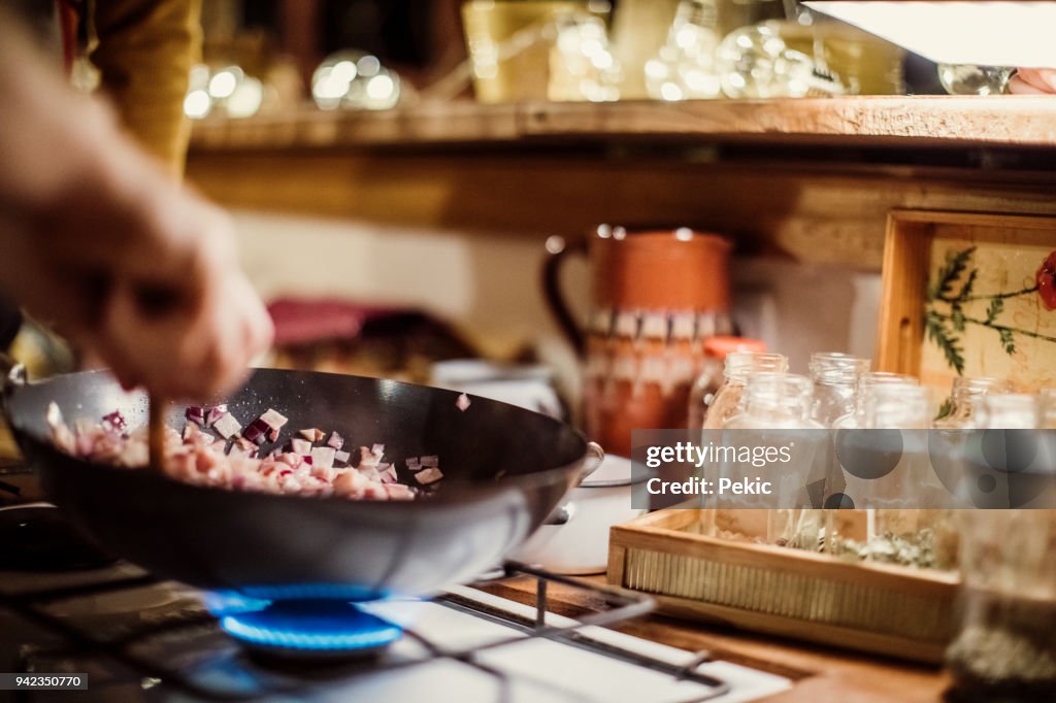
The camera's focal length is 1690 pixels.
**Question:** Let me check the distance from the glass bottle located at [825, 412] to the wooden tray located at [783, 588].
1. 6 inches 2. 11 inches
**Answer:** 1

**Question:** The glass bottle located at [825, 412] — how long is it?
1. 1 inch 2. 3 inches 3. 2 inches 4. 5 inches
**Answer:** 4

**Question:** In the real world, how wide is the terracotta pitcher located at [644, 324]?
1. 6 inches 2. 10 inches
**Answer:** 1

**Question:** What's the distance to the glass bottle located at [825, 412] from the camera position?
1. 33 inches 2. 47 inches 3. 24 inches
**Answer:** 2

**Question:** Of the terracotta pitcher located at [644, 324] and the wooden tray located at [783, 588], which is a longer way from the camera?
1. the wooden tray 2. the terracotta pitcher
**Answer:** 2

